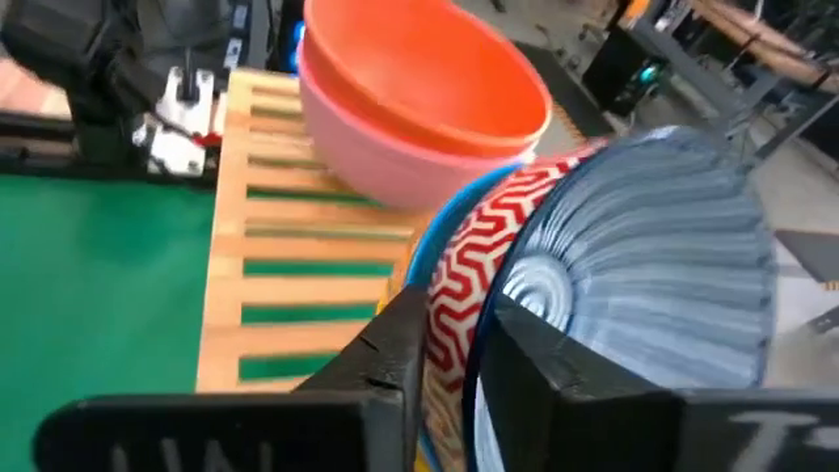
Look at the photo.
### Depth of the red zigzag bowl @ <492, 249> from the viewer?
0.093 m

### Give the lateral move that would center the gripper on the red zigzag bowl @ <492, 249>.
0.006 m to the right

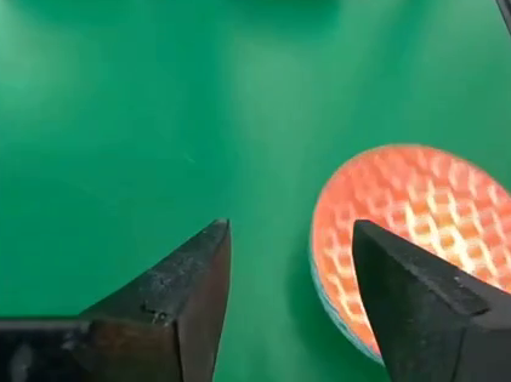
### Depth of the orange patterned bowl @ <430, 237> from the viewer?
0.237 m

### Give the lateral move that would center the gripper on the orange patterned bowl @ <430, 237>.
0.094 m to the right

